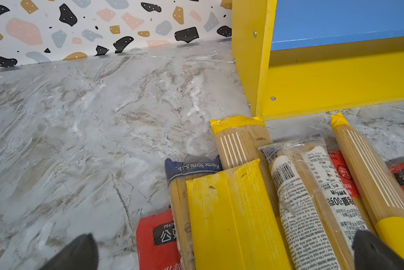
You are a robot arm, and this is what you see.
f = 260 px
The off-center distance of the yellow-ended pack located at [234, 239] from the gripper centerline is 9 mm to the right.
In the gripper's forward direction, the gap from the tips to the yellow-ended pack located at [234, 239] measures 98 mm.
